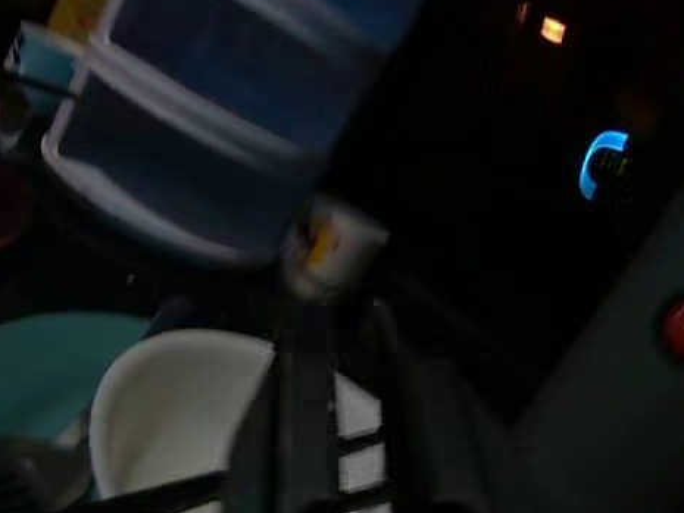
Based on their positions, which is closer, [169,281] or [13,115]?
[13,115]

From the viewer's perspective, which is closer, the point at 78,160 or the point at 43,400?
the point at 43,400

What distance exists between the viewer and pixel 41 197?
416mm

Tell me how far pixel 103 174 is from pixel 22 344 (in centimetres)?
25.7

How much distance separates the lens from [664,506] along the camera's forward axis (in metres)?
0.36

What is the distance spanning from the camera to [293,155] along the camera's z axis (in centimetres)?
44.9

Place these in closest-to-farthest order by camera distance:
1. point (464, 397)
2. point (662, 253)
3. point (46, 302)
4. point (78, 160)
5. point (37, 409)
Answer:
point (464, 397) < point (37, 409) < point (46, 302) < point (662, 253) < point (78, 160)

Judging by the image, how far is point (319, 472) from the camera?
0.07m

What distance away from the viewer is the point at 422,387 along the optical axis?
8.4cm

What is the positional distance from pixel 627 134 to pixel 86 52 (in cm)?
45.1

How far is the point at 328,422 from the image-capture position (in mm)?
78

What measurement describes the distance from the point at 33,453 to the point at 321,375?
162 mm

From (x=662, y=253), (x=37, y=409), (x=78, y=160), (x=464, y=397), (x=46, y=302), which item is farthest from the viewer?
(x=78, y=160)

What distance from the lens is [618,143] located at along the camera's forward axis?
1.681ft

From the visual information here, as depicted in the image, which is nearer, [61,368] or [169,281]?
[61,368]

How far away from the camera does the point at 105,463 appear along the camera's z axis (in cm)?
15.8

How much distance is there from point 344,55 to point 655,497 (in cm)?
34.8

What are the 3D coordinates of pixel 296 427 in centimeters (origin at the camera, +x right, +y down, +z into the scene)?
(-0.6, 2.2, 7.6)

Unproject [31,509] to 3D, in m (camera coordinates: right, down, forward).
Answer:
(-0.096, 0.078, 0.180)

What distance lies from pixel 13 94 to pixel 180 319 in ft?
0.53

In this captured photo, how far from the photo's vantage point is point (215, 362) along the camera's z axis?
0.24 m

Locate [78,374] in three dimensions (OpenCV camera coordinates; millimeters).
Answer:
(-113, 50, 248)

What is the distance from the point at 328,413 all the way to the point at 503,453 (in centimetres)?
2.3
